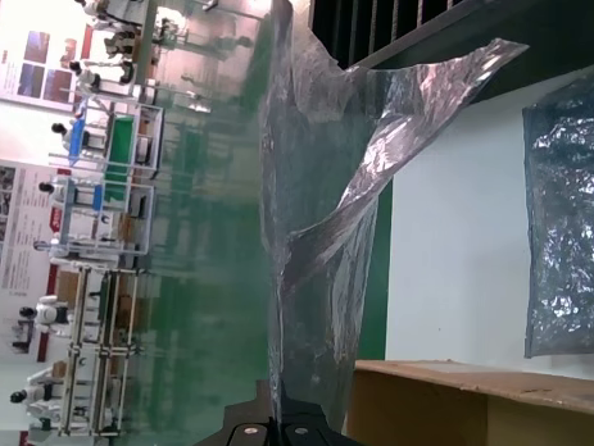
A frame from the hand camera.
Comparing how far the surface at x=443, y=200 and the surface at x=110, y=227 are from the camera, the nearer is the surface at x=443, y=200.
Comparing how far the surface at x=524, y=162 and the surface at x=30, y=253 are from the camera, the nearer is the surface at x=524, y=162.
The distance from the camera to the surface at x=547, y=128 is 0.46 m.
